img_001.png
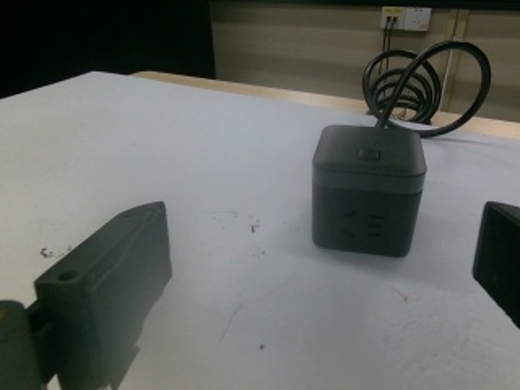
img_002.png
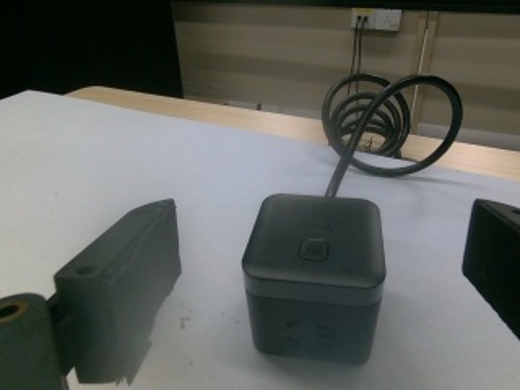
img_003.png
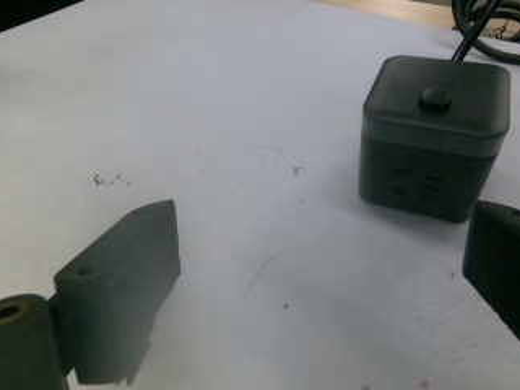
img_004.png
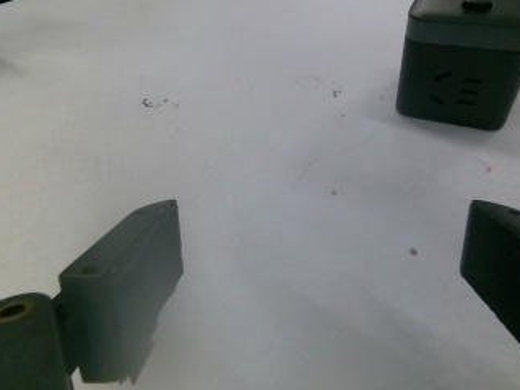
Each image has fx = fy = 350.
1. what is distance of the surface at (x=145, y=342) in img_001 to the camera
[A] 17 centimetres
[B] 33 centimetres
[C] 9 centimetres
[A]
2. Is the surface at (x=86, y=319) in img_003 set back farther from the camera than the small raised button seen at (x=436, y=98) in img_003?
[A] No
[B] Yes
[A]
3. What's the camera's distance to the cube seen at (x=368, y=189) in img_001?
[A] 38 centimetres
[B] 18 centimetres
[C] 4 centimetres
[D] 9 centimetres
[B]
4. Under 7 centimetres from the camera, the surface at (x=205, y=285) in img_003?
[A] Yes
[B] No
[B]
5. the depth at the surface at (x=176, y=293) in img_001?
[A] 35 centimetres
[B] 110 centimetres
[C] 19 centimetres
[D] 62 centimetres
[C]
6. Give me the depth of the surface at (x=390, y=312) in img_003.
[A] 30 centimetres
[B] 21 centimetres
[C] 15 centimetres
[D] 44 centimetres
[C]
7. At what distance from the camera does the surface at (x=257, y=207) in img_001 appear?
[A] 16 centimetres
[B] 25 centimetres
[B]
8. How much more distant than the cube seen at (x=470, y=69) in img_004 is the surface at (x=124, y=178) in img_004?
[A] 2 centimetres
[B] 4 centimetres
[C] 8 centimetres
[B]
